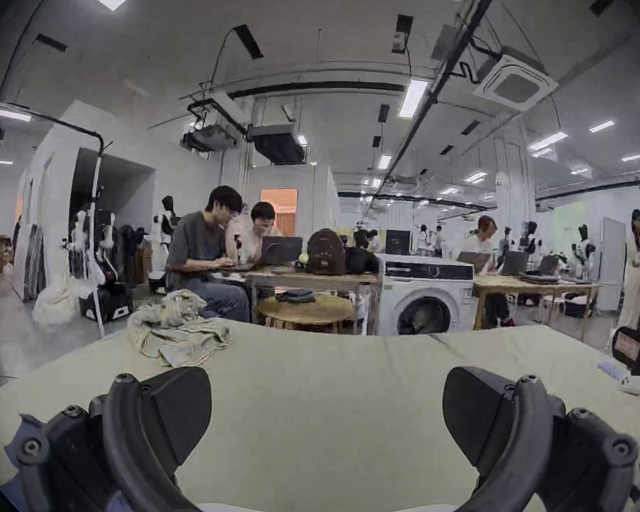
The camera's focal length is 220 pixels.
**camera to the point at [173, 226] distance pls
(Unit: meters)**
3.022 m, roughly.

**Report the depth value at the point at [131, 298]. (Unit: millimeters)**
It's roughly 1973 mm from the lens.

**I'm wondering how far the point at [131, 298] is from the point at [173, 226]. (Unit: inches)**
Somewhere around 56.1 in.

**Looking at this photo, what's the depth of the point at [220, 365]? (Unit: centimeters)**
It's about 53.6 cm away.

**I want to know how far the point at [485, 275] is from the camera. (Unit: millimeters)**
Close to 1472 mm.

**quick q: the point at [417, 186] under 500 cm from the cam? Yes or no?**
no

